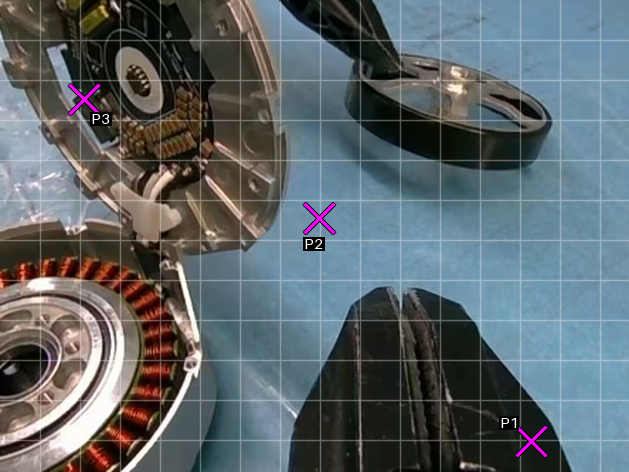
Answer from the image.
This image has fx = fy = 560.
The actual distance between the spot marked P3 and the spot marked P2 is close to ten centimetres.
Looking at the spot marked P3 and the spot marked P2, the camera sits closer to the spot marked P3.
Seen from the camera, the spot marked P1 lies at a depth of six centimetres.
